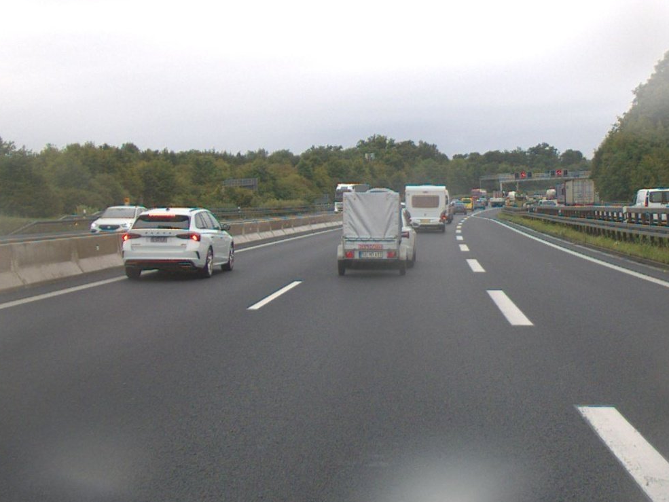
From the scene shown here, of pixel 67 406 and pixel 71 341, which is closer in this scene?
pixel 67 406

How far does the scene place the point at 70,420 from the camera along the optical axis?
8.13 metres

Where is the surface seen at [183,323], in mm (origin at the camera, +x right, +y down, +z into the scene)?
(-2011, 919, 15064)

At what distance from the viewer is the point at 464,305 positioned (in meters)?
17.4

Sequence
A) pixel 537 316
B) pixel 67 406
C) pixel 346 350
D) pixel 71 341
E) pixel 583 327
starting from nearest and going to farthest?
pixel 67 406 < pixel 346 350 < pixel 71 341 < pixel 583 327 < pixel 537 316

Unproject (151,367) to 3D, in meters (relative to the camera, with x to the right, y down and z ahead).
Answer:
(-1.75, 1.07, 10.80)

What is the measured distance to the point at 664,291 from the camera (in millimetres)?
19594

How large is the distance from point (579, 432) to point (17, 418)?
13.3 feet

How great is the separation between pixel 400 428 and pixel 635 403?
2132 millimetres

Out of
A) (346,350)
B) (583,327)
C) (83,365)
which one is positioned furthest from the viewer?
(583,327)

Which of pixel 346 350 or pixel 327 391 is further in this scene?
pixel 346 350

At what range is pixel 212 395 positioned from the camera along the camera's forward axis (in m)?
9.21

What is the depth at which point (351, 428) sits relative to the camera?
303 inches

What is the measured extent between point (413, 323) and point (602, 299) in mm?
4927

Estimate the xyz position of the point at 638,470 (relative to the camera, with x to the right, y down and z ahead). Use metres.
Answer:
(1.78, 1.23, 6.34)

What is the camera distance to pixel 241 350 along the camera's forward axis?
39.3 feet

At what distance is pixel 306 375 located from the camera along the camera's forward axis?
399 inches

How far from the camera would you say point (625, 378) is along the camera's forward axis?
9818mm

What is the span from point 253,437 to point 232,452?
432 millimetres

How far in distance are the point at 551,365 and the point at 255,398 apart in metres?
3.17

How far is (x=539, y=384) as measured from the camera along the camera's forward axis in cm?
965

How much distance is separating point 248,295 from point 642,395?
1113 cm

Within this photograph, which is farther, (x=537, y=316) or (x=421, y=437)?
(x=537, y=316)
